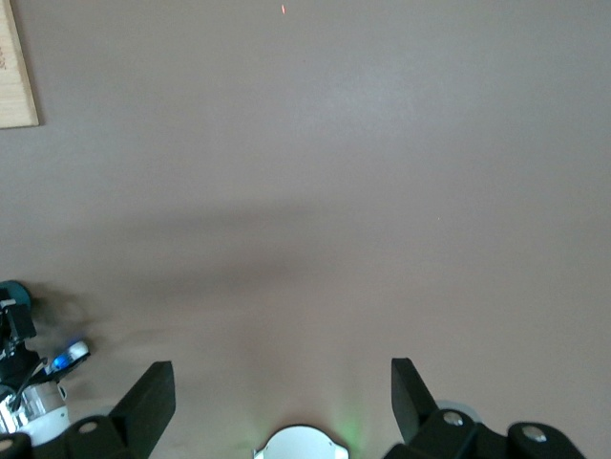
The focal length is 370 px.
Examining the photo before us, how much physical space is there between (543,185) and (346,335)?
425 millimetres

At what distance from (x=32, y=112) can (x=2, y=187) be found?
14.7 cm

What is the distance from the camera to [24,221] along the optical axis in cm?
64.1

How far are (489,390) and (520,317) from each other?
156 millimetres

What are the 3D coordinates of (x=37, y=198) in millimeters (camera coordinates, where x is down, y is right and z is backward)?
(-56, -466, -631)

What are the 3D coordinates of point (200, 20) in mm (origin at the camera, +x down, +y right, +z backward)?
(-323, -166, -563)

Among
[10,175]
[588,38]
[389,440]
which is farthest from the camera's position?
[389,440]

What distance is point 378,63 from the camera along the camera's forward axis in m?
0.57

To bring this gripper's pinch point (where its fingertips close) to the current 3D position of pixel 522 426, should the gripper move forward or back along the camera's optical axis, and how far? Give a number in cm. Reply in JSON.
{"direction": "back", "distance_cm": 6.4}

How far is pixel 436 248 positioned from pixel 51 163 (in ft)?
2.20

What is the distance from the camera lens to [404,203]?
0.62 meters

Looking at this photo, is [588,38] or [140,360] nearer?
[588,38]

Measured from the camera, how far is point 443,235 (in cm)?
63.3

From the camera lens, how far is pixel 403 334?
67.6cm

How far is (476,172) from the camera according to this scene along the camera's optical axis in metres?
0.61

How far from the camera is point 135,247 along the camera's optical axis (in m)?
0.65

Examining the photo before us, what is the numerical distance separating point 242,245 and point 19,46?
18.19 inches

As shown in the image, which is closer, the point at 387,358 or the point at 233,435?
the point at 387,358

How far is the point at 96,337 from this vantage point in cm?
68.9

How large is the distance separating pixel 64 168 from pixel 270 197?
1.155 feet

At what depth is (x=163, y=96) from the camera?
0.59 meters

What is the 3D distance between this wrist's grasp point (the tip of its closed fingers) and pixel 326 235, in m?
0.48

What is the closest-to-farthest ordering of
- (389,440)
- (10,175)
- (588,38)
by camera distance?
(588,38) → (10,175) → (389,440)

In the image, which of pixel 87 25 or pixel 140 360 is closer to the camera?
pixel 87 25

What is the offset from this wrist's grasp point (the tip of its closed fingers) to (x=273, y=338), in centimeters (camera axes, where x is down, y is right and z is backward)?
(13.8, -5.2, -51.9)

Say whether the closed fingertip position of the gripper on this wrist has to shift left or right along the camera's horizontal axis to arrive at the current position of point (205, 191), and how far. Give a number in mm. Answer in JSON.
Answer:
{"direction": "left", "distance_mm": 161}

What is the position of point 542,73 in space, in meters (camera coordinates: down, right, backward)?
(-0.246, 0.367, -0.571)
